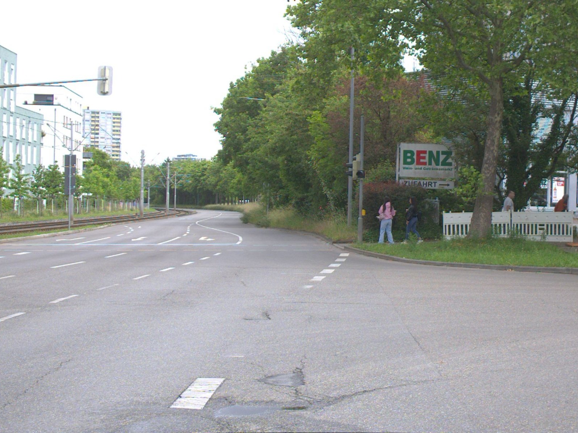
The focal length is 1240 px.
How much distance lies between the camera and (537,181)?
43247mm

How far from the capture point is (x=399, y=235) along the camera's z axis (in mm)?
40901

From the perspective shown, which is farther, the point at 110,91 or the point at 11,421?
the point at 110,91

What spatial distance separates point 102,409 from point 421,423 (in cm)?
228

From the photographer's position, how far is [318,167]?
56118 mm

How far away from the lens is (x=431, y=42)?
135ft

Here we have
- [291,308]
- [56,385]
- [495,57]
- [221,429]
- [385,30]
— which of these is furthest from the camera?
[495,57]

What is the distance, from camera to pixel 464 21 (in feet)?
123

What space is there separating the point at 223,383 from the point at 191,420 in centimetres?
168

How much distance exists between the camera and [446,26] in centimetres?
3738

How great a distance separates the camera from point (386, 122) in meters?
49.9

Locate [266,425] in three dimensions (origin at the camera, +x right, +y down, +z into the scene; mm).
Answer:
(-149, 1399, 8341)

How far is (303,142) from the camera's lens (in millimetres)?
59814

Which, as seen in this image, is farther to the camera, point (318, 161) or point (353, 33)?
point (318, 161)

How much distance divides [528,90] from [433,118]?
4.32 metres

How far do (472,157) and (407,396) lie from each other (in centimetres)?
3498

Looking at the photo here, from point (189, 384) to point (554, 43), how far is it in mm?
26463

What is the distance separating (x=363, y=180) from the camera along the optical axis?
47.9 meters

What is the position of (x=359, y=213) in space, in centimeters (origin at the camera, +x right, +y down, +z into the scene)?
(271, -11, 4776)

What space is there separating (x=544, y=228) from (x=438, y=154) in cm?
743

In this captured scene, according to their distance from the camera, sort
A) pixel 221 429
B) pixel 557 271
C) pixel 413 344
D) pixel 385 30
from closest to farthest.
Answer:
pixel 221 429
pixel 413 344
pixel 557 271
pixel 385 30

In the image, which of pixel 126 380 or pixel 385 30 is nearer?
pixel 126 380

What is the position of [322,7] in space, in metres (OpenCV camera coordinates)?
(1.04, -6.45, 38.32)
